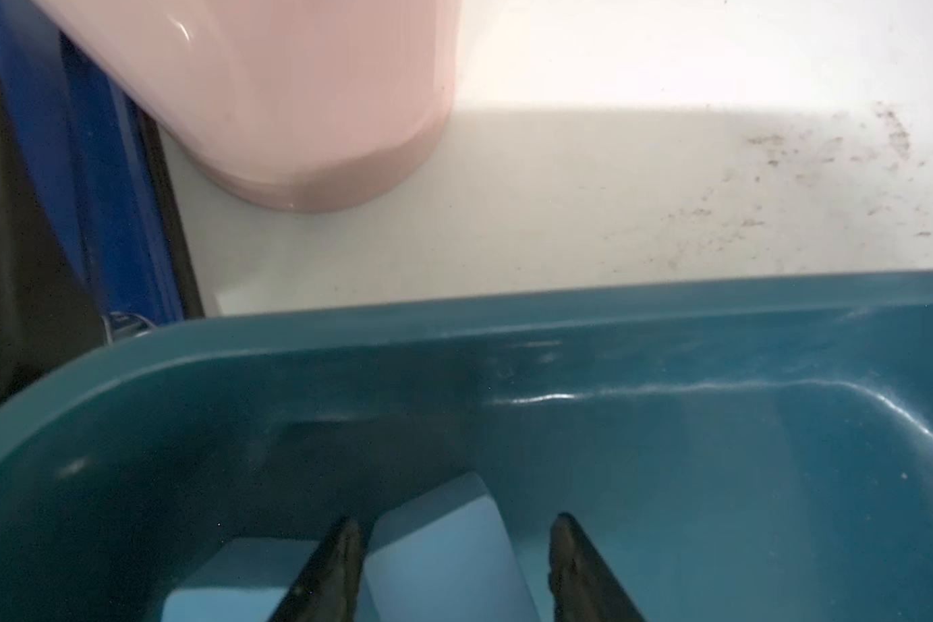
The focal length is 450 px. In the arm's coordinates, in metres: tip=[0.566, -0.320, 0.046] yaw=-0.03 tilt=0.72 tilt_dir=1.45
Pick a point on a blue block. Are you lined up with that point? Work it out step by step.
Blue block: at (448, 599)
Where the gripper would land, going straight down: (458, 539)
Offset right in the picture ≈ -0.003 m
Offset up in the picture ≈ -0.010 m
Picture right, in the arm's axes = (cos(yaw), sin(yaw)) = (cos(-0.03), sin(-0.03)) = (1.000, -0.030)
Picture up, in the arm's axes = (-sin(yaw), cos(yaw)) = (0.030, 1.000)
Move = offset right × picture right + offset up × picture up = -0.003 × (1.000, -0.030) + (-0.010) × (0.030, 1.000) = (-0.003, -0.010) m
New position = tip + move = (0.566, -0.320) + (-0.003, -0.010) = (0.563, -0.330) m
Distance to move = √((-0.003)² + (-0.010)²) = 0.010 m
Lined up (within 0.02 m)? 0.010 < 0.02, so yes
